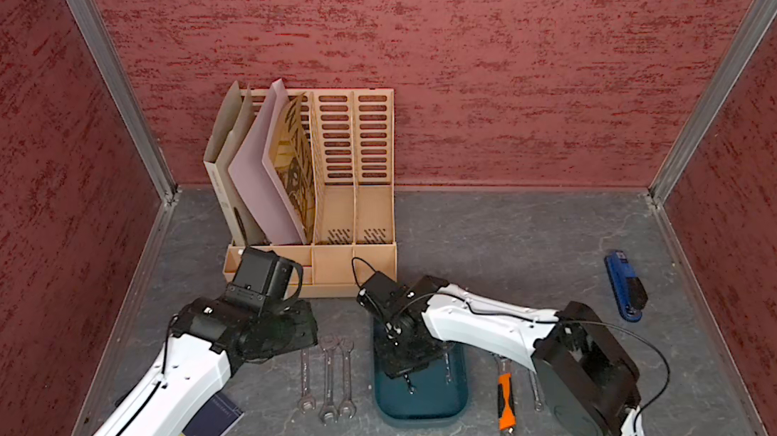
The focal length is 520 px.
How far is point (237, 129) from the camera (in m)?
0.904
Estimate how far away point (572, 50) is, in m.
0.984
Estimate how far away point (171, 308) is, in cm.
102.7
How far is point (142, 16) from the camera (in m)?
0.943
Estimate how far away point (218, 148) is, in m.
0.869
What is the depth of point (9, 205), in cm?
75.7
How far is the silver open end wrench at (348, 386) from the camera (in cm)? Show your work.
Real size ≈ 11.2 cm
Endpoints: (348, 355), (348, 418)
Size in the image = 418 - 355 = 63 px
Distance from the camera = focal length × real size / size in the image = 520 × 11.2 / 63 = 92.4 cm
